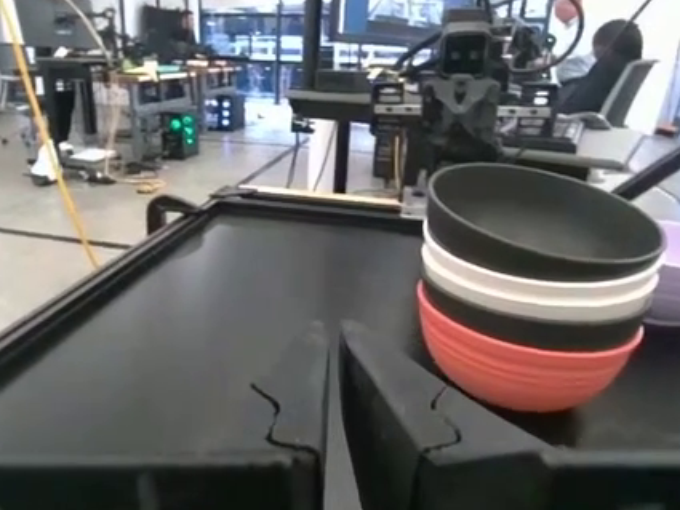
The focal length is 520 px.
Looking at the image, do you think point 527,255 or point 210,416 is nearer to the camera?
point 527,255

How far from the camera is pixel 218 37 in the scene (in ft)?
17.638

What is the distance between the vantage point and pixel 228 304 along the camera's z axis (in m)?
0.514

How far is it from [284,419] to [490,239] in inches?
10.86

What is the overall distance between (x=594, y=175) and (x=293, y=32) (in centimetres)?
484.7

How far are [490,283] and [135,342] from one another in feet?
0.976

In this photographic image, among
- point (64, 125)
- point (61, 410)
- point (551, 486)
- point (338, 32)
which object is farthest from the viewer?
point (64, 125)

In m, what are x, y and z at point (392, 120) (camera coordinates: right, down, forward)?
(0.055, -0.146, 0.571)

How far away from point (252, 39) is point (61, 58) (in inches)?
78.22

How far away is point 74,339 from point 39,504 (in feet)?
1.492

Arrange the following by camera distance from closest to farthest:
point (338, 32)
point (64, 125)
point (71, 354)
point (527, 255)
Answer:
point (527, 255) < point (71, 354) < point (338, 32) < point (64, 125)

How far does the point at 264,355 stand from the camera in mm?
435

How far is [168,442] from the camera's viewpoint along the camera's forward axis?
12.97 inches

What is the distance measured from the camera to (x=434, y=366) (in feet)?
1.451

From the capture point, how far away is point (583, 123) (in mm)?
1419

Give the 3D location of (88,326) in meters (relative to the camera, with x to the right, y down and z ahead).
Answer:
(-0.230, 0.066, 0.451)

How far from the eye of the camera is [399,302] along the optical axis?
0.548m

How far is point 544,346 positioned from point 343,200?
1.817 ft

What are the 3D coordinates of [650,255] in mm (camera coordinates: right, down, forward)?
(181, 0, 322)

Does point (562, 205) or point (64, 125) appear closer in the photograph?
point (562, 205)

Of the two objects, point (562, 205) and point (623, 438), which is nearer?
point (623, 438)

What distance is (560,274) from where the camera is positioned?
31.4cm

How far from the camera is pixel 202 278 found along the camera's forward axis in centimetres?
56.6
